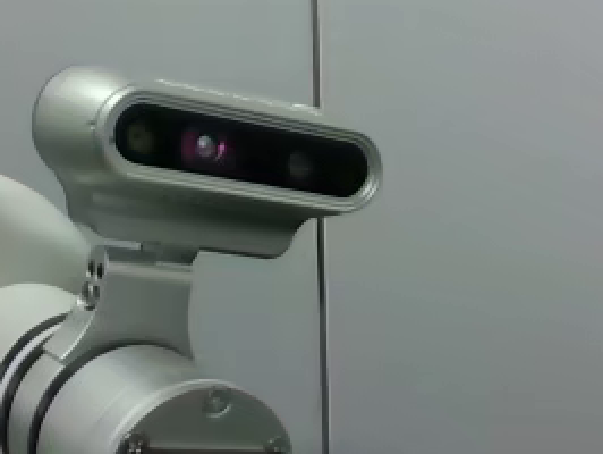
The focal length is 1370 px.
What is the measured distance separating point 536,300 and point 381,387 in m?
0.097

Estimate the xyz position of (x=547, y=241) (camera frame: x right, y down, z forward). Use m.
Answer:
(0.135, 0.008, 0.754)

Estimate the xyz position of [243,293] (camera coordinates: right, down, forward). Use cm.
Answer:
(-3.1, 3.6, 74.4)

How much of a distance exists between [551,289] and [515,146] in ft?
0.267

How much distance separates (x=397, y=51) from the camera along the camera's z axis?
2.437ft

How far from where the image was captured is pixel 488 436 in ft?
2.496

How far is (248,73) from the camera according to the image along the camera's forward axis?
73.7 centimetres

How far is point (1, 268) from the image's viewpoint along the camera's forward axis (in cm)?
40.6

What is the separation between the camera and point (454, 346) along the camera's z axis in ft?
2.476

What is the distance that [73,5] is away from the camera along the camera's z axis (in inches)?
28.37

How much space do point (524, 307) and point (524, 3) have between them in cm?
16.6

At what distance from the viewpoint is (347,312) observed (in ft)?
2.454

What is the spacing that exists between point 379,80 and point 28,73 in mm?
188

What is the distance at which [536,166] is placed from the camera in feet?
2.460

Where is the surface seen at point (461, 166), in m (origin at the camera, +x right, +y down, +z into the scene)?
(0.087, -0.033, 0.747)

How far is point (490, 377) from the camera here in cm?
75.8
